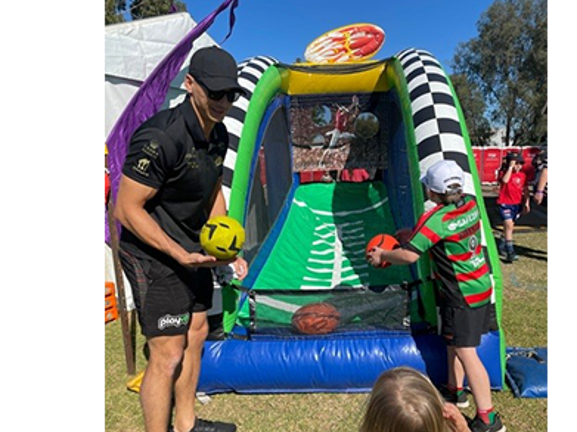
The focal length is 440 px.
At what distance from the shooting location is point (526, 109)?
86.5 ft

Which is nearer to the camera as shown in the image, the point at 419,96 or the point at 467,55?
the point at 419,96

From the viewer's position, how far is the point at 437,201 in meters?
2.20

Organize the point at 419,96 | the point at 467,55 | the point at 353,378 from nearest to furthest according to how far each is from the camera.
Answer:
1. the point at 353,378
2. the point at 419,96
3. the point at 467,55

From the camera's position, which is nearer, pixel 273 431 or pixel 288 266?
pixel 273 431

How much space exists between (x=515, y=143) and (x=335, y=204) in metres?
26.3

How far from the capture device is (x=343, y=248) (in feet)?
16.8

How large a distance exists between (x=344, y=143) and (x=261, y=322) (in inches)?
175

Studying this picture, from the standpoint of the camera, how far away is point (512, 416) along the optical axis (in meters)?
2.35

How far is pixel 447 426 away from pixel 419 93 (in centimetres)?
318

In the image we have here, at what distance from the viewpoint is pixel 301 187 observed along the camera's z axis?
7476 mm

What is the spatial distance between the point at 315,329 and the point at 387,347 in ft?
1.61

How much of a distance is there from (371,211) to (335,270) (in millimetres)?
2112

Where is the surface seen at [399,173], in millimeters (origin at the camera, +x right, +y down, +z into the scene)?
(1440, -557, 5657)

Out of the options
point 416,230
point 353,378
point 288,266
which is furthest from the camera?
point 288,266

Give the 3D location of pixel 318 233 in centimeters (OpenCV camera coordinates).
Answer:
(38, 23, 566)

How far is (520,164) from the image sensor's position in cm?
585

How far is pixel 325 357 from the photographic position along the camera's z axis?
2.70 meters

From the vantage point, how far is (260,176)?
4703 mm

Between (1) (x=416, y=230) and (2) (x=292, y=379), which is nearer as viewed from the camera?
(1) (x=416, y=230)

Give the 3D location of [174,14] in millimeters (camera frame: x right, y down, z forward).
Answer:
(-1352, -2422, 5556)

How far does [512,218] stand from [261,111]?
358cm

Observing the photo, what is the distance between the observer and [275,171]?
5.73 metres
